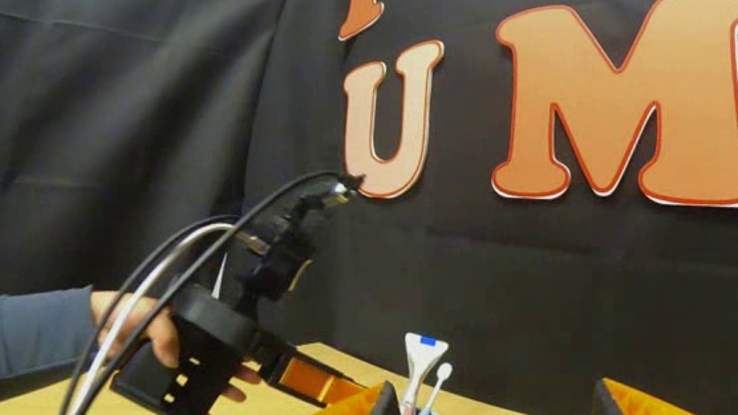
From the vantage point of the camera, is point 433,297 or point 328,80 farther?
point 328,80

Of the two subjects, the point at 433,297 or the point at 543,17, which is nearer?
the point at 543,17

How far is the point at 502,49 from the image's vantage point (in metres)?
0.555

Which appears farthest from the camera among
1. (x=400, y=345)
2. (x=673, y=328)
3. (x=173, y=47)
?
(x=173, y=47)

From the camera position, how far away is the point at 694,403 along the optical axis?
1.110 feet

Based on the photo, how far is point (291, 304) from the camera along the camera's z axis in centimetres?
100.9

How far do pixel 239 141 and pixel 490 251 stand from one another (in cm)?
71.3

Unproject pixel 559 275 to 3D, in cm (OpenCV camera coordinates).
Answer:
(23.5, 9.8, 48.6)

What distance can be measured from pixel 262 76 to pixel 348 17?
0.949 feet

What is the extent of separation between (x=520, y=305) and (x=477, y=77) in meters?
0.381

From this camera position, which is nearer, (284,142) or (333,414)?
(333,414)

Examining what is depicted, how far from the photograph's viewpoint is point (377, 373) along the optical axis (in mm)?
745

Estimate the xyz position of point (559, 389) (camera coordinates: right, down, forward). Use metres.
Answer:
(0.240, 0.284, 0.483)

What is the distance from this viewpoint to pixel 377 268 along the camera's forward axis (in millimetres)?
759

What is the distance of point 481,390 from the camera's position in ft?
1.916

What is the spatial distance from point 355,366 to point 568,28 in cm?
74.6

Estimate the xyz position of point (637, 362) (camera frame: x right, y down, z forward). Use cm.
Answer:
(30.8, 21.8, 40.1)

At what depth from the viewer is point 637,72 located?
39.5cm

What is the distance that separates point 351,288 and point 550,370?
16.96 inches

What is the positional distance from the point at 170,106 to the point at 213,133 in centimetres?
13.4

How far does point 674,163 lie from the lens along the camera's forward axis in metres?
0.366

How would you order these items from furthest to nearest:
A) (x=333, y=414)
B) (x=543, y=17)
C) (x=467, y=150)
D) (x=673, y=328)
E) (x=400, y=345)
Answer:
(x=400, y=345) → (x=467, y=150) → (x=543, y=17) → (x=673, y=328) → (x=333, y=414)

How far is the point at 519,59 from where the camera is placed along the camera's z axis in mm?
528
